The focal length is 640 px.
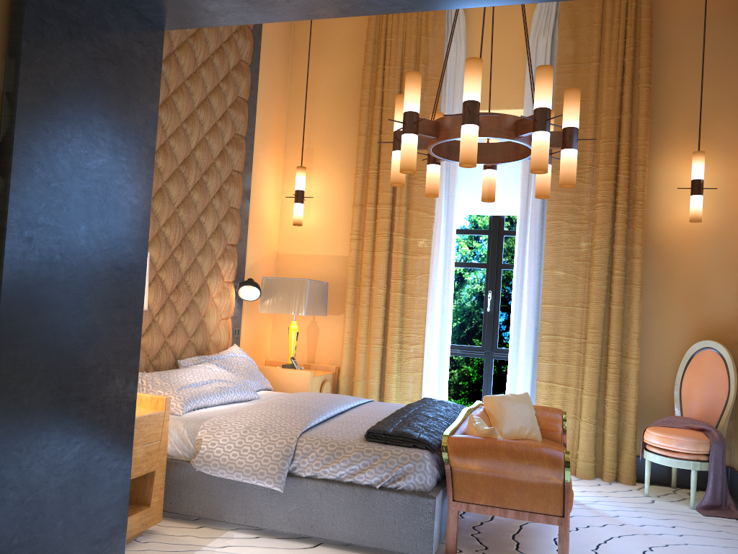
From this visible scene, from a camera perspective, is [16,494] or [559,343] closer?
[16,494]

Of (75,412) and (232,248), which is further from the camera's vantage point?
(232,248)

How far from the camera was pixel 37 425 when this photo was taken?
1.73 meters

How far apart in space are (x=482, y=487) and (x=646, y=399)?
253 centimetres

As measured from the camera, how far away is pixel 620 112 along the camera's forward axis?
5.05 m

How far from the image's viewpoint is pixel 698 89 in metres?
5.07

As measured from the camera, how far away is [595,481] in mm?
4908

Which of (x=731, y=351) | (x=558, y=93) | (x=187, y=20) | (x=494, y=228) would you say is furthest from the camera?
(x=494, y=228)

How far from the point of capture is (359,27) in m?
5.91

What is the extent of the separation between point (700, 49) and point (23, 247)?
17.2ft

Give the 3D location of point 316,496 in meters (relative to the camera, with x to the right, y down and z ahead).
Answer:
(-0.26, 1.03, 3.21)

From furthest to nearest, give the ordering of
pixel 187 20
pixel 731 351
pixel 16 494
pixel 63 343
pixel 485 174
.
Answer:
pixel 731 351 → pixel 485 174 → pixel 187 20 → pixel 63 343 → pixel 16 494

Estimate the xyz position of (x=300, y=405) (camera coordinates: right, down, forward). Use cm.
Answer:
(-41, 69, 385)

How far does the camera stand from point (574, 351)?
5.10 m

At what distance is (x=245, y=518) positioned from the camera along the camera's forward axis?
10.8 ft

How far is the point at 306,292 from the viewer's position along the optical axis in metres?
5.19

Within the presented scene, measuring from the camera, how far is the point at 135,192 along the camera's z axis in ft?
6.82

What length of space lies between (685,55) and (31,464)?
5.37m

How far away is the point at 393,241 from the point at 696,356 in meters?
2.56

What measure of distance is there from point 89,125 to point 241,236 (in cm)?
340

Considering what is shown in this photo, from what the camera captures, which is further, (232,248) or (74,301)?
(232,248)

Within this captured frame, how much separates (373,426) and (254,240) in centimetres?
269

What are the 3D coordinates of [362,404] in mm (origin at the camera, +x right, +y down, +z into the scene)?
(-49, 806, 4527)
